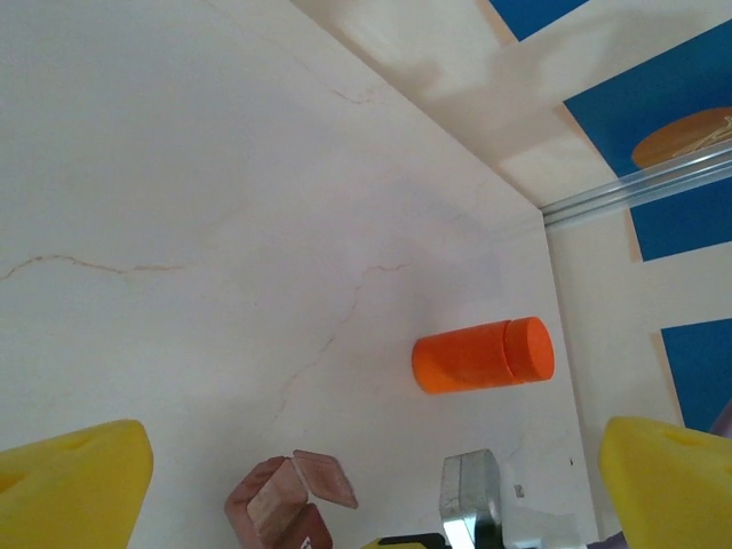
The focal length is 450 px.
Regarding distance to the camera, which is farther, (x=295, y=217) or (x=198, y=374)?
(x=295, y=217)

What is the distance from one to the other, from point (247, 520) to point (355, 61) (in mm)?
421

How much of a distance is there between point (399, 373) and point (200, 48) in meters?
0.29

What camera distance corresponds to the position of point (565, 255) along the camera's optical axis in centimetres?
79.7

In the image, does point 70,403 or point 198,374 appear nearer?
point 70,403

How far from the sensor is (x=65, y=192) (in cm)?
22.4

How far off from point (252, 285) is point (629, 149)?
0.62 metres

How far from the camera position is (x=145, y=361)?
23.2 centimetres

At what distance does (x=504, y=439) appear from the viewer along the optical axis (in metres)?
0.49

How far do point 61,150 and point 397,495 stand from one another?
12.49 inches

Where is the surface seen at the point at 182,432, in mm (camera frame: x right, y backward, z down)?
(-98, -237, 84)

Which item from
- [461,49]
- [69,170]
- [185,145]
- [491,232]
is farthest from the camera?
[491,232]

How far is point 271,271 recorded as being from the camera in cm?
31.0

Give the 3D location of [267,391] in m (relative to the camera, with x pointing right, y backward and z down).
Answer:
(-0.063, -0.282, 0.074)

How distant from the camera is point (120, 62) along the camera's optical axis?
10.43 inches

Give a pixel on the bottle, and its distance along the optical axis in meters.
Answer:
(483, 356), 0.357 meters

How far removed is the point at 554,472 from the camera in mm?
560

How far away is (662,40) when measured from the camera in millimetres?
479
